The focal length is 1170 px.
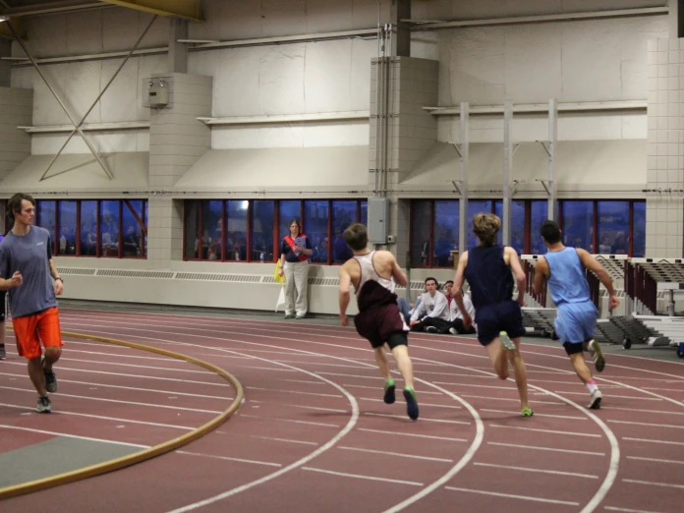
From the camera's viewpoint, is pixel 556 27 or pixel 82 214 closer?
pixel 556 27

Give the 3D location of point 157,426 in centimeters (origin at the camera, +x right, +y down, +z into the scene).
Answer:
(-159, 146, 1013)

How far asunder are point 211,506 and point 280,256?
1850 centimetres

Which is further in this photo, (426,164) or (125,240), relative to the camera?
(125,240)

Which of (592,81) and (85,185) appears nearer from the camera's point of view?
(592,81)

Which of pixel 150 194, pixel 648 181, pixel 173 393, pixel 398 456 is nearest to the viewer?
pixel 398 456

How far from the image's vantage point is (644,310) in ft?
61.8

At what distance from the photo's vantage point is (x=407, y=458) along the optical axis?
8.78m

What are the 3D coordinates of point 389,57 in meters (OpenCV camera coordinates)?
(0.96, -4.02, 23.72)

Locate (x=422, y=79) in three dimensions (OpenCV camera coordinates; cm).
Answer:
(164, -363, 2400)

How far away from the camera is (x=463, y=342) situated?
63.1ft

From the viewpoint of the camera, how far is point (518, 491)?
300 inches

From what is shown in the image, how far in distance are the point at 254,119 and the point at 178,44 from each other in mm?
2749

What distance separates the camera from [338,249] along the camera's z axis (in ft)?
83.9

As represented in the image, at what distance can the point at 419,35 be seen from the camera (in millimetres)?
24511

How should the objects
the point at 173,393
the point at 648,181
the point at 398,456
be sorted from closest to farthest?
1. the point at 398,456
2. the point at 173,393
3. the point at 648,181

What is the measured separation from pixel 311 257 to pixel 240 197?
2.12 m

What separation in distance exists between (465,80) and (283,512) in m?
18.0

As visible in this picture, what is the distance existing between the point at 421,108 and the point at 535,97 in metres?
2.37

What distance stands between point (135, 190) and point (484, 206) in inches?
357

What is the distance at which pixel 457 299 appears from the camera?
34.9 ft

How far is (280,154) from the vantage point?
26.6 meters

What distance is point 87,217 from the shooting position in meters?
30.2
